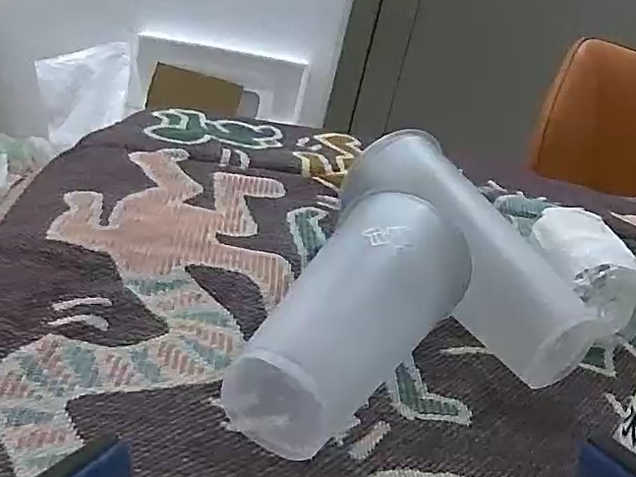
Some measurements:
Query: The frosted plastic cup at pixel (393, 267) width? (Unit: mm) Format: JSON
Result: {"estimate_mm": 62}
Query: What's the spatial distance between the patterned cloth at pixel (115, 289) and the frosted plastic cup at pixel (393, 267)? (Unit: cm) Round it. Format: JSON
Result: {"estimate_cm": 16}
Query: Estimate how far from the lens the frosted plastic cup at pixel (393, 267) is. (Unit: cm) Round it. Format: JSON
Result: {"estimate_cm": 36}
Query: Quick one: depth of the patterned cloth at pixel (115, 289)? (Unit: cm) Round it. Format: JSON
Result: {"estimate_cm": 39}
